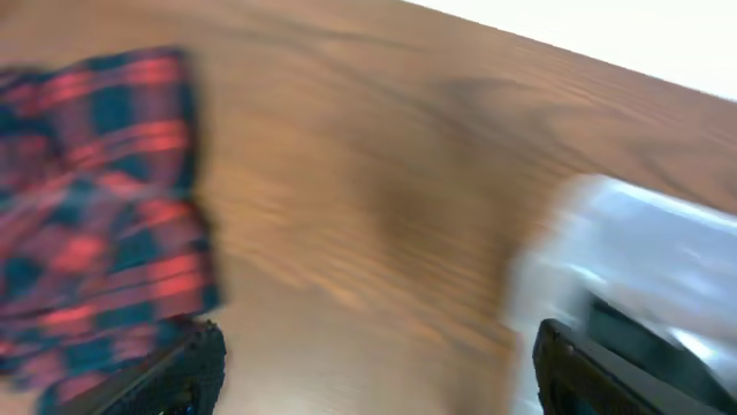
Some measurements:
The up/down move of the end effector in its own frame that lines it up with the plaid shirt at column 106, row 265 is 0.113m down.
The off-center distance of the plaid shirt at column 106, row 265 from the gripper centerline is 0.229m to the left.
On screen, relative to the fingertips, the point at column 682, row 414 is lower.
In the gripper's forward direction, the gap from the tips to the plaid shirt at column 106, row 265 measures 0.194m.
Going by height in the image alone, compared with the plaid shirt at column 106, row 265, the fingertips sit lower.
